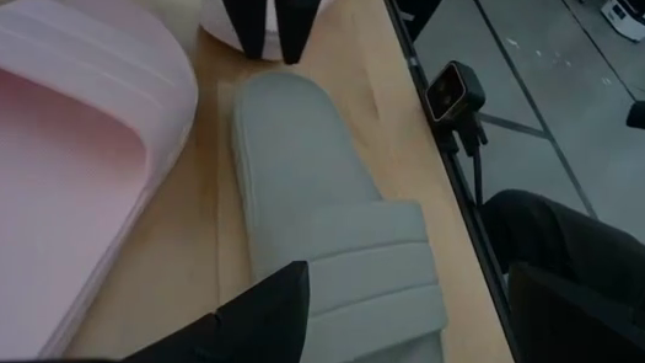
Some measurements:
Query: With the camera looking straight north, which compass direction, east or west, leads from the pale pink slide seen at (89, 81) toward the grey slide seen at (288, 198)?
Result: East
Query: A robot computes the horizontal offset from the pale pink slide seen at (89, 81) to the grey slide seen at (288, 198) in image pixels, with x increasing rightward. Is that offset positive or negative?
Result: Positive
